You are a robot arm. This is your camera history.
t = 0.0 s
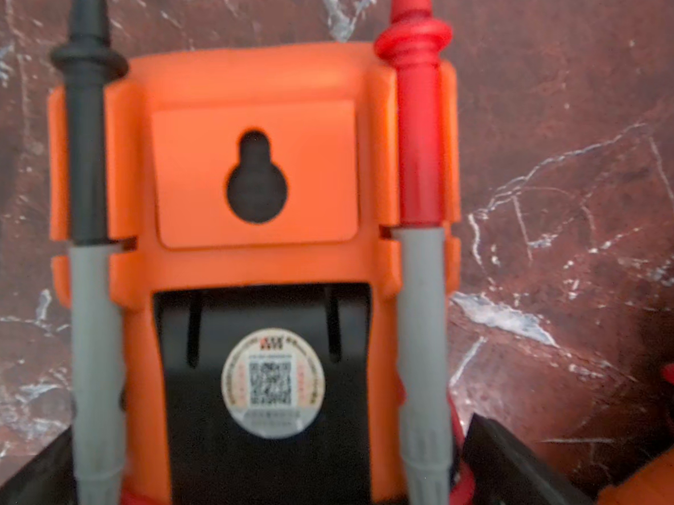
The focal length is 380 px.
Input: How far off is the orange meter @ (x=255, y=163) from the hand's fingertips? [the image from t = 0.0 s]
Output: 6.4 cm
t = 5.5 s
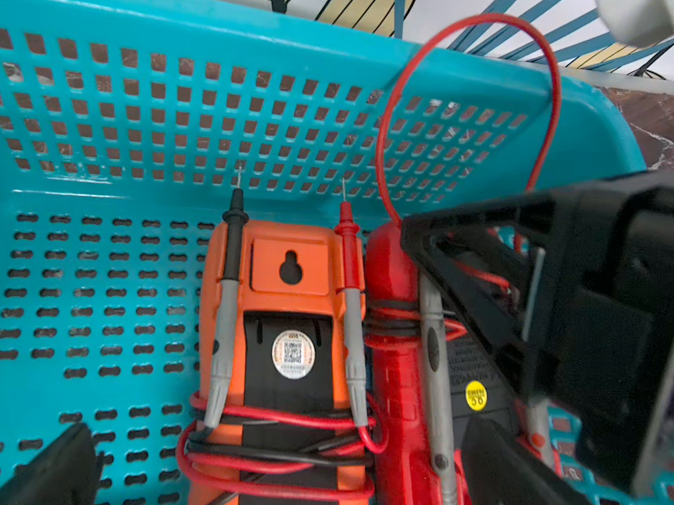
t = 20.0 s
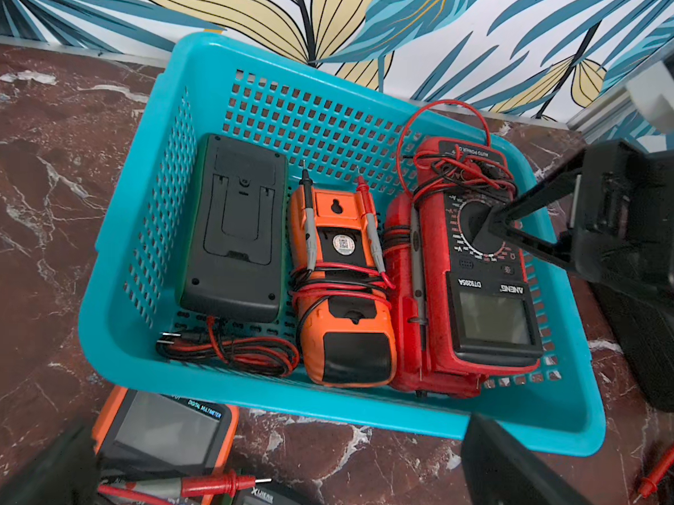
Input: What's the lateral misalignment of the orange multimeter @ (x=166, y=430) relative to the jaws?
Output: 7.1 cm left
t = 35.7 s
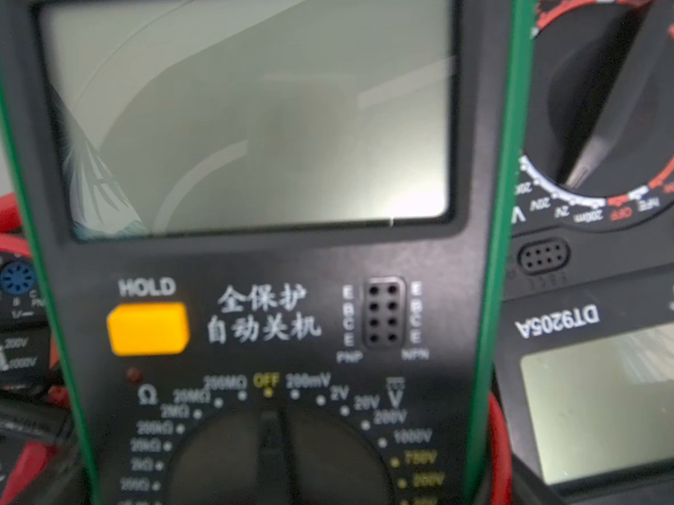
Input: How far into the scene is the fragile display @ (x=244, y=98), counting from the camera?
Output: 5.6 cm
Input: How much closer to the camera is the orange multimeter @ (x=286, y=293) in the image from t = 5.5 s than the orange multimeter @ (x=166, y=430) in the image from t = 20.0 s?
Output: 5.2 cm
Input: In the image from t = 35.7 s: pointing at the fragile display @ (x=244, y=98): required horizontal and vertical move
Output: 0.5 cm left and 7.8 cm up
